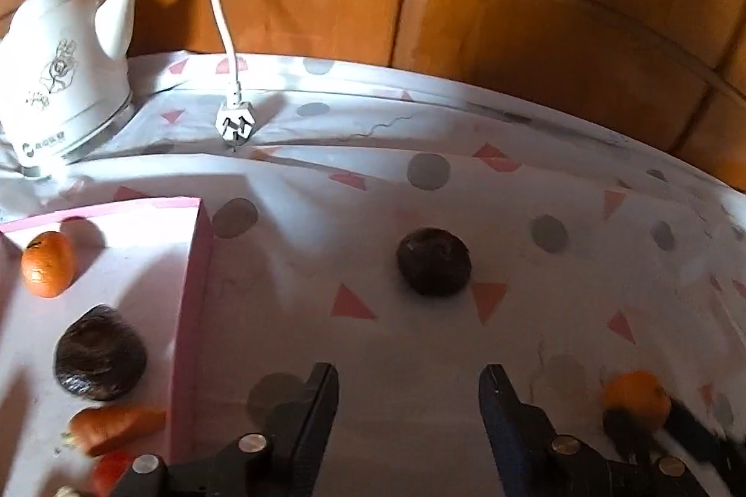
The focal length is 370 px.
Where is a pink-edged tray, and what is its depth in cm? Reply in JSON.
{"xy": [162, 249], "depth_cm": 18.1}
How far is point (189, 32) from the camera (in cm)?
29.2
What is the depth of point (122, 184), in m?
0.21
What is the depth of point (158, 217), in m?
0.17
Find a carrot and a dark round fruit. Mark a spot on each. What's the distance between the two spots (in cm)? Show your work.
Carrot: pixel (122, 424), depth ≈ 11.3 cm
Dark round fruit: pixel (432, 257), depth ≈ 19.9 cm
Offset across the image ≈ 15.0 cm
Depth offset = 19.9 - 11.3 = 8.6 cm
Straight-line distance = √(offset across the image² + depth offset²) = √(15.0² + 8.6²) = 17.3 cm
